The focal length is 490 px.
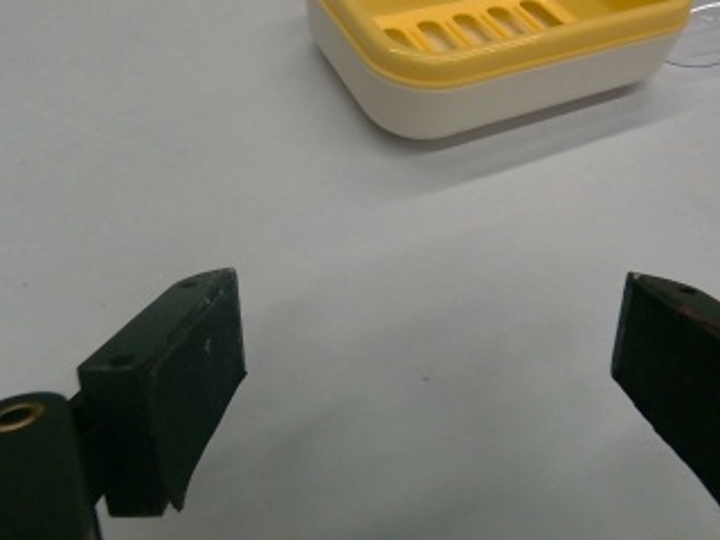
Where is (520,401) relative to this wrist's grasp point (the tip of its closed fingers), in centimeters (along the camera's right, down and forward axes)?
(2.7, 2.8, 1.0)

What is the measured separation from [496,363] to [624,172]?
0.307ft

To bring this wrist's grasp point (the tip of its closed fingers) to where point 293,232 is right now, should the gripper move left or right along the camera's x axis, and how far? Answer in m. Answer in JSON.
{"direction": "left", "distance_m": 0.035}

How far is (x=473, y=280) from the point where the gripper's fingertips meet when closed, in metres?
0.037

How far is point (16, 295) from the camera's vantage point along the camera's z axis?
0.457ft

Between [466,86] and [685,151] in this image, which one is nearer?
[466,86]

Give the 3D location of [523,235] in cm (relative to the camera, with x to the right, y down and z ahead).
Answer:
(5.2, -1.1, 15.3)

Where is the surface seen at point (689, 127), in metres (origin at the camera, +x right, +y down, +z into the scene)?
(0.130, -0.056, 0.184)

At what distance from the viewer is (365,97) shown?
16.4 cm

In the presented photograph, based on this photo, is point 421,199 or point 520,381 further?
point 421,199

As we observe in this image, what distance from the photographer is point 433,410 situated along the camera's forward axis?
121mm

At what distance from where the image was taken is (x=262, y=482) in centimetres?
11.1

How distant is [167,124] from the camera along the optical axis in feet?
0.593

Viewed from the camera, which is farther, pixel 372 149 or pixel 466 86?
pixel 372 149

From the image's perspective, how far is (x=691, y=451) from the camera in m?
0.075

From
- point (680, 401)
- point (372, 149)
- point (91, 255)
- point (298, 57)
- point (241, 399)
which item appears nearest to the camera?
point (680, 401)

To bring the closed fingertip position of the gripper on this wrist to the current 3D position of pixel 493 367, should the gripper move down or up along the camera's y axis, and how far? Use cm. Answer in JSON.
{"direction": "down", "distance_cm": 2.0}

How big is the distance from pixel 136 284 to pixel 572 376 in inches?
4.88

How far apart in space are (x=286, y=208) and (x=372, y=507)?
9.3 cm

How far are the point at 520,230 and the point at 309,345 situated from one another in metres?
0.077

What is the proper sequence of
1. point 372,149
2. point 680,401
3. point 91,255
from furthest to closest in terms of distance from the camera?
1. point 372,149
2. point 91,255
3. point 680,401

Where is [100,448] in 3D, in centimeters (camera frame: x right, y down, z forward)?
(-3.4, 2.4, 6.5)

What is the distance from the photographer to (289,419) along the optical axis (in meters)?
0.120

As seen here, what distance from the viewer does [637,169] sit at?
17.0cm

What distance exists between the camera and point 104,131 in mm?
178

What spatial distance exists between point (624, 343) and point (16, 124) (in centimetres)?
20.7
